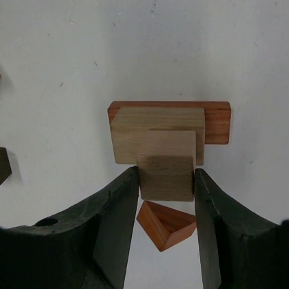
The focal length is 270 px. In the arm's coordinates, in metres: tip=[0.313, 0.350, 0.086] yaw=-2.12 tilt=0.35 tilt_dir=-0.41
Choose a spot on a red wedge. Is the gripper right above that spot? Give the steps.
Red wedge: at (167, 224)
Spot straight below the gripper: (166, 172)
Error right in the image ≈ -0.006 m
Error up in the image ≈ -0.099 m
Image right, in the arm's axes = (cos(yaw), sin(yaw)) = (cos(-2.12), sin(-2.12)) = (-0.522, -0.853)
Image up, in the arm's axes = (-sin(yaw), cos(yaw)) = (0.853, -0.522)
Move = error right · image right + error up · image up = -0.006 · (-0.522, -0.853) + (-0.099) · (0.853, -0.522) = (-0.081, 0.057) m
New position = tip + move = (0.313, 0.350) + (-0.081, 0.057) = (0.232, 0.407) m
Distance to move = √((-0.081)² + 0.057²) = 0.099 m
Lined up (within 0.02 m)? 0.099 ≥ 0.02, so no
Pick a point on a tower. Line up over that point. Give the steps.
Tower: at (156, 130)
Spot straight below the gripper: (166, 172)
Error right in the image ≈ -0.007 m
Error up in the image ≈ 0.014 m
Image right, in the arm's axes = (cos(yaw), sin(yaw)) = (cos(-2.12), sin(-2.12)) = (-0.522, -0.853)
Image up, in the arm's axes = (-sin(yaw), cos(yaw)) = (0.853, -0.522)
Move = error right · image right + error up · image up = -0.007 · (-0.522, -0.853) + 0.014 · (0.853, -0.522) = (0.016, -0.001) m
New position = tip + move = (0.313, 0.350) + (0.016, -0.001) = (0.329, 0.349) m
Distance to move = √(0.016² + (-0.001)²) = 0.016 m
Lined up already (within 0.02 m)? 0.016 < 0.02, so yes
